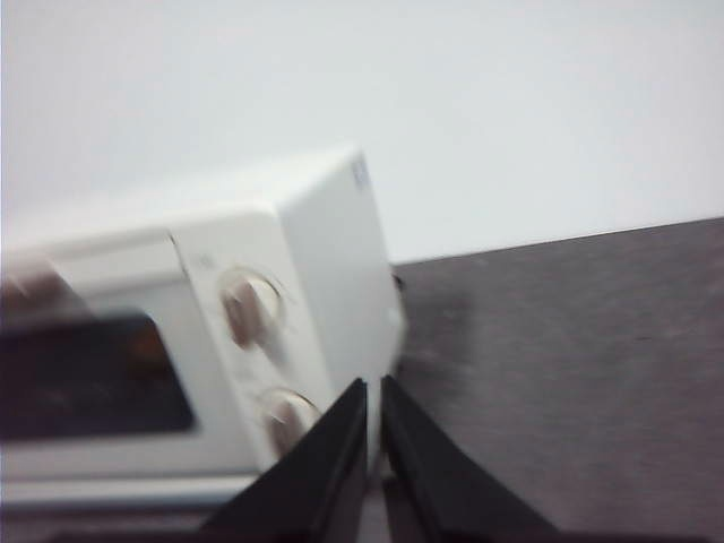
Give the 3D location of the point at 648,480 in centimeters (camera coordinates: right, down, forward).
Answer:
(16.4, 12.5, 30.3)

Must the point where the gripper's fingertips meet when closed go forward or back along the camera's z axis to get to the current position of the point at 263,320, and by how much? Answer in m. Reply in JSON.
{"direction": "forward", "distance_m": 0.158}

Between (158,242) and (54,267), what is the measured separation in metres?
0.074

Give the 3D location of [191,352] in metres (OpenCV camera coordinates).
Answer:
(-0.107, 0.049, 0.305)

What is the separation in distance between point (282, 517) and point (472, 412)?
35.2 centimetres

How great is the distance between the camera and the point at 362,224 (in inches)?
15.71

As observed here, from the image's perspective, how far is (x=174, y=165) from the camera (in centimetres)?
77.6

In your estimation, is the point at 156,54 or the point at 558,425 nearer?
the point at 558,425

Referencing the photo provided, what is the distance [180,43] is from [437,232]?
440 mm

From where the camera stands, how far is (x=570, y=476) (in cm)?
31.8

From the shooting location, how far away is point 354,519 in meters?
0.098

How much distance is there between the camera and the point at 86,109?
0.763 meters

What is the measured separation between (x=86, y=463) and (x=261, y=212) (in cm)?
24.8

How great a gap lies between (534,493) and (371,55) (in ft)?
1.800

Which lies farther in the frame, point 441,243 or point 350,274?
point 441,243

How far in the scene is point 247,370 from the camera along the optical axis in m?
0.299

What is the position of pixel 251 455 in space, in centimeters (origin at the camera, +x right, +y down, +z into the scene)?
(-7.6, 11.9, 32.7)

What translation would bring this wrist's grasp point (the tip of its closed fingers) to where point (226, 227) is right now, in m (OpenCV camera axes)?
(-0.076, -0.052, 0.143)

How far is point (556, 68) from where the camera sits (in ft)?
2.056

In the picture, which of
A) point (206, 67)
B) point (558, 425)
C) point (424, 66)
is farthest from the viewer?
point (206, 67)

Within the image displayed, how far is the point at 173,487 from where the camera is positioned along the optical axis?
34.9 centimetres

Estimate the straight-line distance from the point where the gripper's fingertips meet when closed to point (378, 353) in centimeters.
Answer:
26.9

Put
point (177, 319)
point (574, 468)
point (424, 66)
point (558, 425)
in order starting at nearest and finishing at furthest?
point (177, 319) < point (574, 468) < point (558, 425) < point (424, 66)

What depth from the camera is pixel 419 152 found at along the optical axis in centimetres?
69.7

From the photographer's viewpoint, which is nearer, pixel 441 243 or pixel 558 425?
pixel 558 425

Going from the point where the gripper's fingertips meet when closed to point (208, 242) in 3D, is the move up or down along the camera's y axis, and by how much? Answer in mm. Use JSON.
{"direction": "up", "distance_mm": 44}

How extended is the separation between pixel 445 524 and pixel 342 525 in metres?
0.025
